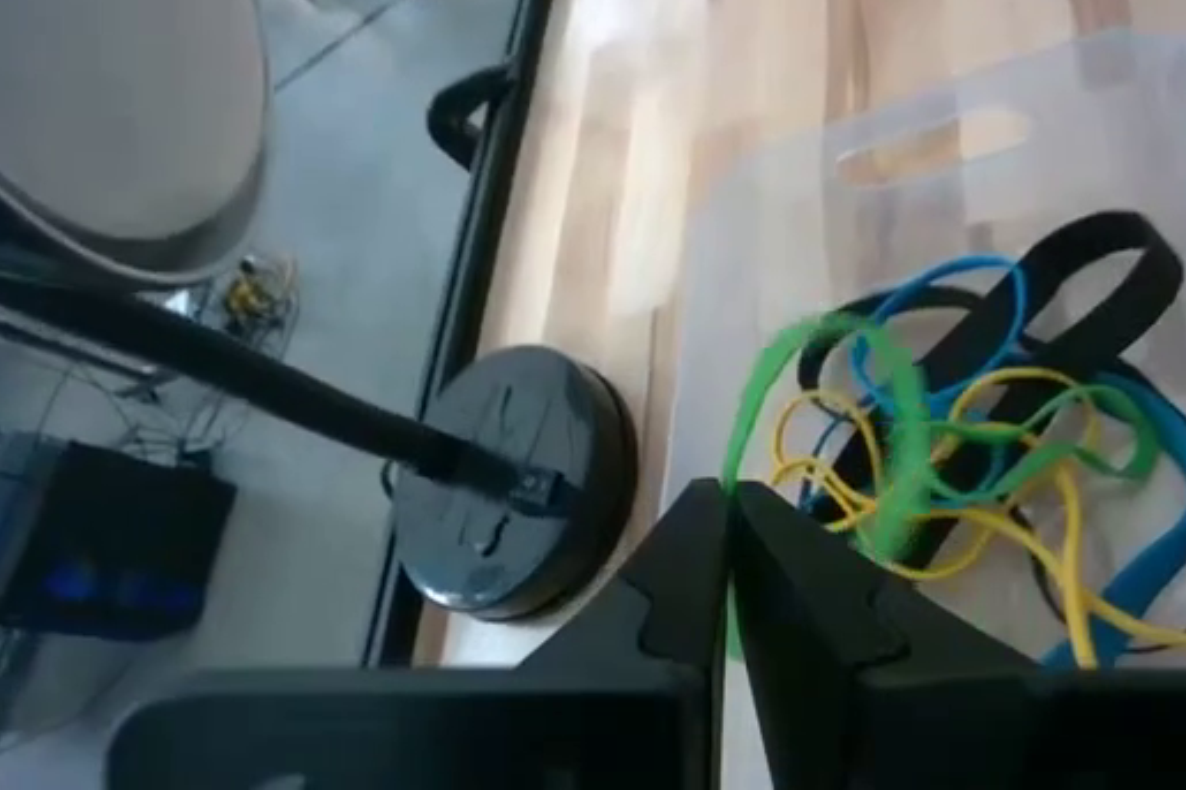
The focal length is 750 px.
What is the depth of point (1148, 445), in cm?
20.7
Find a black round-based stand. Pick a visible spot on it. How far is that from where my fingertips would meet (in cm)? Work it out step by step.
Where the fingertips would meet: pixel (729, 513), depth ≈ 11.0 cm
Black round-based stand: pixel (503, 551), depth ≈ 31.2 cm
Ahead = object depth - fingertip depth = 31.2 - 11.0 = 20.2 cm
Right of the fingertips ≈ -7.6 cm
Down from the fingertips ≈ 5.2 cm
Distance = √(ahead² + right² + down²) = √(20.2² + (-7.6)² + 5.2²) = 22.2 cm
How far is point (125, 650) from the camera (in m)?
2.436
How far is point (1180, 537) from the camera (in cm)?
18.4
